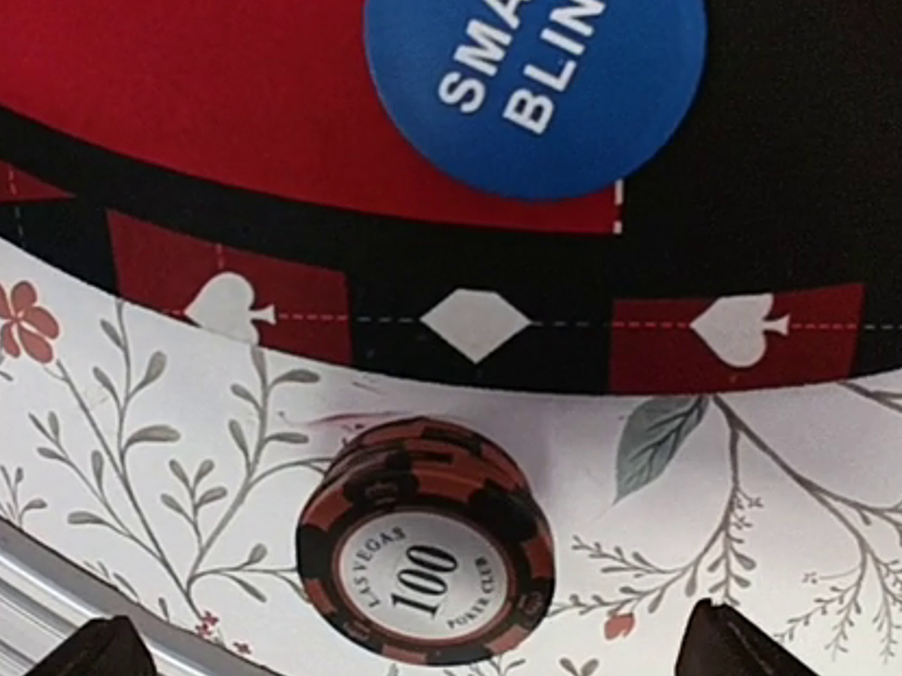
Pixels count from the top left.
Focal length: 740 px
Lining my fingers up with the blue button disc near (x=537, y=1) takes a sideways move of 0.7 inches to the right.
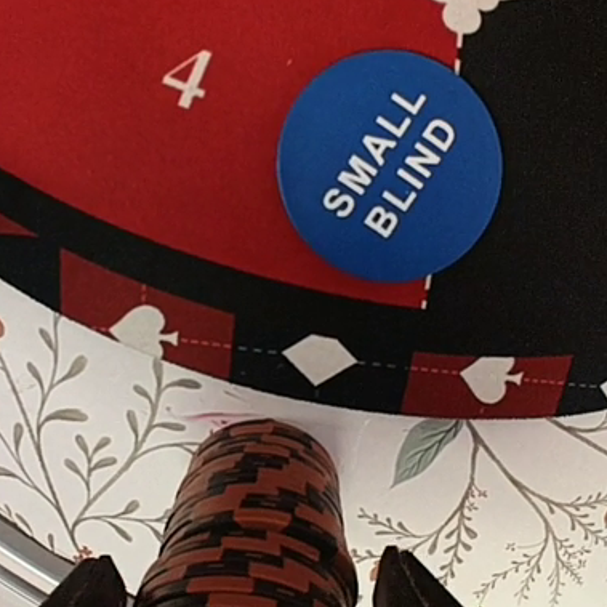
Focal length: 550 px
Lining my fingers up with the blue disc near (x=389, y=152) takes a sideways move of 1.2 inches to the right.
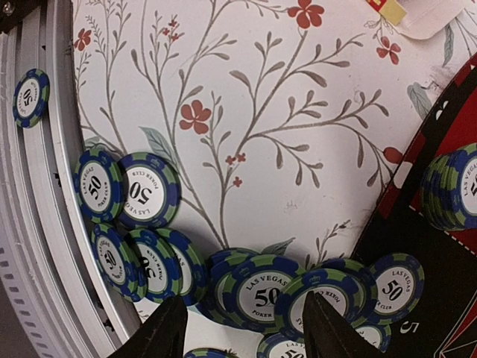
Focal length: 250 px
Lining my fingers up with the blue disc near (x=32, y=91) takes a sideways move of 5.3 inches to the left.
